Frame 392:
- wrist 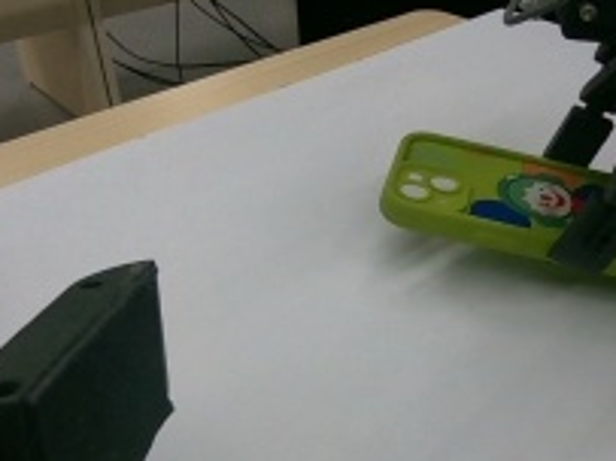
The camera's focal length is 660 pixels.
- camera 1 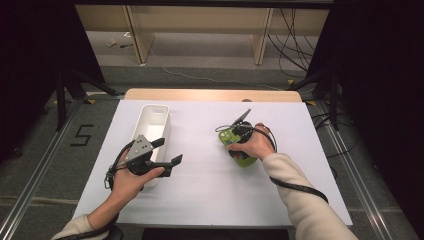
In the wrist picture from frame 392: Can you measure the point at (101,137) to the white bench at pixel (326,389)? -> About 30.4 centimetres.
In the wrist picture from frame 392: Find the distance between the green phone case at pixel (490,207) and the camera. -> Around 31.0 centimetres.
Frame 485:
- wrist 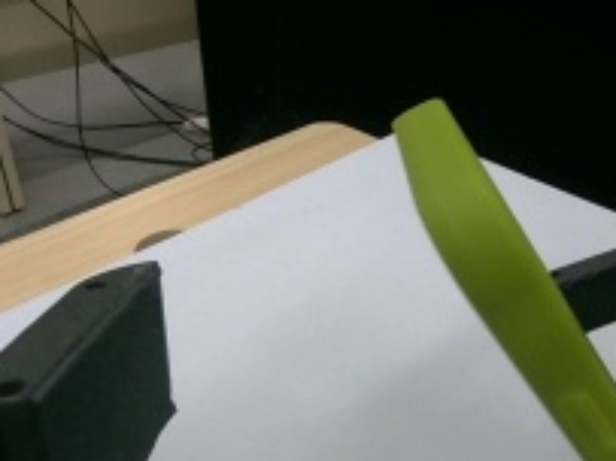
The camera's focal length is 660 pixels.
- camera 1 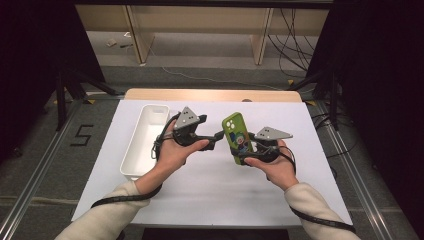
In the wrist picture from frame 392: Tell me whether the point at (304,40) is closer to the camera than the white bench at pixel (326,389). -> No
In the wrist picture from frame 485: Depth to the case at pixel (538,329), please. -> Around 11.8 centimetres.
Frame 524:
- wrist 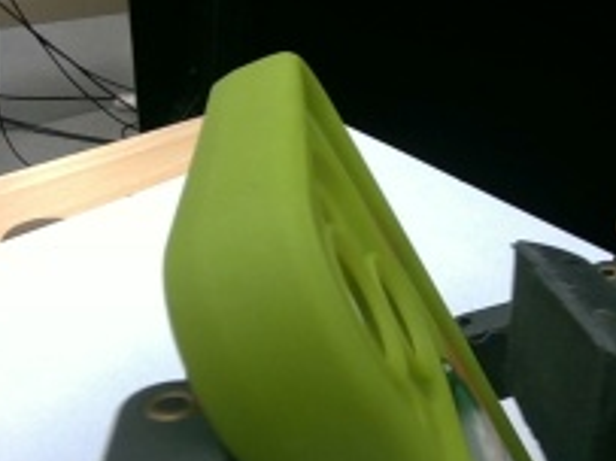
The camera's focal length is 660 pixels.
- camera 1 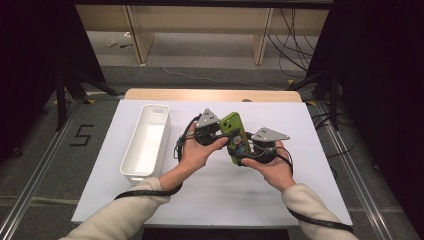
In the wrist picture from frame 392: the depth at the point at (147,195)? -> Maybe 39.0 centimetres.
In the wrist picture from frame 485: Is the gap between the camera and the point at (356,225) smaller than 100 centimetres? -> Yes
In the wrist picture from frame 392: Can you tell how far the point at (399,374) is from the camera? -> I'd say 27.3 centimetres.
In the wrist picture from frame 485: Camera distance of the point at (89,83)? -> The point at (89,83) sits about 233.7 centimetres away.
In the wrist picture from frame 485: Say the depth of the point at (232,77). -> Looks like 141.9 centimetres.
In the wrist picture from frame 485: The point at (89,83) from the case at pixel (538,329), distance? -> Just about 241.1 centimetres.
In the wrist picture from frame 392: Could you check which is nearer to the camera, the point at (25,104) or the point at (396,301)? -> The point at (396,301) is nearer.
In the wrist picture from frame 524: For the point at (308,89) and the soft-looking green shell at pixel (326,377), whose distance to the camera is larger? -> The point at (308,89) is further.
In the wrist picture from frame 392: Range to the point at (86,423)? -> Depth: 7.6 centimetres.
